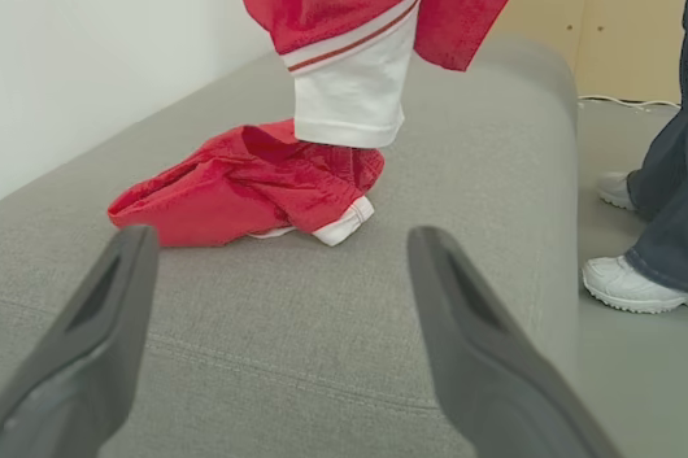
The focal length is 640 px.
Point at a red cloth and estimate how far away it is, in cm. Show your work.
Location: (262, 182)
Edges: (140, 184), (375, 181)
Apparent size = sqrt((375 - 140)^2 + (184 - 181)^2) = 235 px
Actual size: about 17.9 cm
Depth = focal length * actual size / apparent size = 640 * 17.9 / 235 = 48.7 cm
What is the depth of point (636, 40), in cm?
183.8
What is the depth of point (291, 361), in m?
0.404
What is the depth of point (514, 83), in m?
0.898
